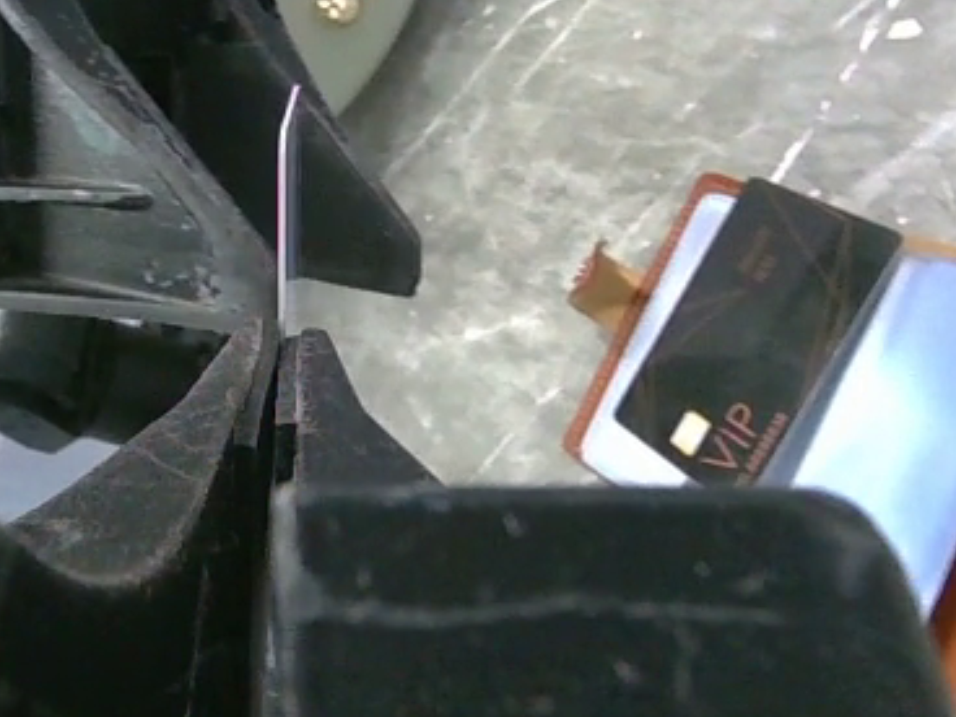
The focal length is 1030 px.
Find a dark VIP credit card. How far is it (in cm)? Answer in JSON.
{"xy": [793, 266], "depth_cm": 28.4}
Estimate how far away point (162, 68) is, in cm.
25.5
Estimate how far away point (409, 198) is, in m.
0.476
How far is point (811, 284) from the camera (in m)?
0.278
